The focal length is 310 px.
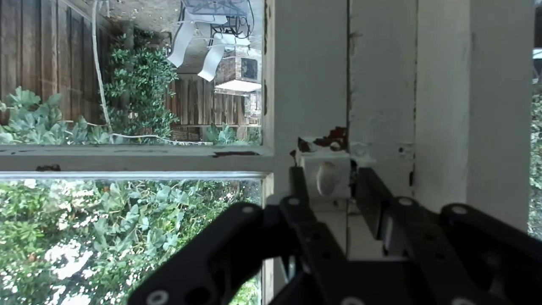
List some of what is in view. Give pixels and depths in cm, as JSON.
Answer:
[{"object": "rounded knob", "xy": [325, 176], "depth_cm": 17.6}]

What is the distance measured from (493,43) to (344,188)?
0.105m

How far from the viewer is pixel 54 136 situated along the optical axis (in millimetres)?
2608

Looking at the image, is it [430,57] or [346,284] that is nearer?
[346,284]

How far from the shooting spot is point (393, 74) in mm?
200

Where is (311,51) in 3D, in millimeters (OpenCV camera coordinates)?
(24, -65, 196)

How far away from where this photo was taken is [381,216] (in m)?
0.133

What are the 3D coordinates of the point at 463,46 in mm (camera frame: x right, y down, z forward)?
(96, -54, 157)

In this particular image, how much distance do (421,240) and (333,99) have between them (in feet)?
0.394

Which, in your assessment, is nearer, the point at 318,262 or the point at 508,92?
the point at 318,262

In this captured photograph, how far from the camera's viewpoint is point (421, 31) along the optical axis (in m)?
0.195

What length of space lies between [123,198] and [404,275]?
326.5 cm

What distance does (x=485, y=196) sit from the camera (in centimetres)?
15.6

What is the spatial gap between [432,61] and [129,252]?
3.411m

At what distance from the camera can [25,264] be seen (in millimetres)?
3085

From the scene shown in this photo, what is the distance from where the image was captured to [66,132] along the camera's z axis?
266.6 cm

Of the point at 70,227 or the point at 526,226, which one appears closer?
the point at 526,226

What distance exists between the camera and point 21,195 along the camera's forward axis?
2.976 metres
